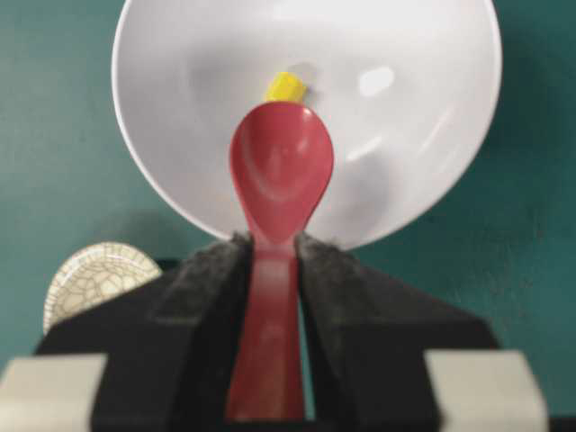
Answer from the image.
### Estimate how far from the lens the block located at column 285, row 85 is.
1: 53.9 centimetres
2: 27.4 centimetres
2

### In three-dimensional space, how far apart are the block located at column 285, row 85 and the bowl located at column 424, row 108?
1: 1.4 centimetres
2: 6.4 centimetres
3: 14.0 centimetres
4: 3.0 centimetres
2

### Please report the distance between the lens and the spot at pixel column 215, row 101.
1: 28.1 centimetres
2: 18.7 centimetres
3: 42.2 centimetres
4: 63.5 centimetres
1

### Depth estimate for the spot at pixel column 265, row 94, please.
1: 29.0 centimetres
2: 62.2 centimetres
1

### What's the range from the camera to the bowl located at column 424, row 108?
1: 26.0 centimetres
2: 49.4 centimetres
1

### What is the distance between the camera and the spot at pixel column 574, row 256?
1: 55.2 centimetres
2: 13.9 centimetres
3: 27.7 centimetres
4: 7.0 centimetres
3

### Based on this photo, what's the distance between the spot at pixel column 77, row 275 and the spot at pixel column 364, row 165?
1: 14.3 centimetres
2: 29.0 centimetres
1

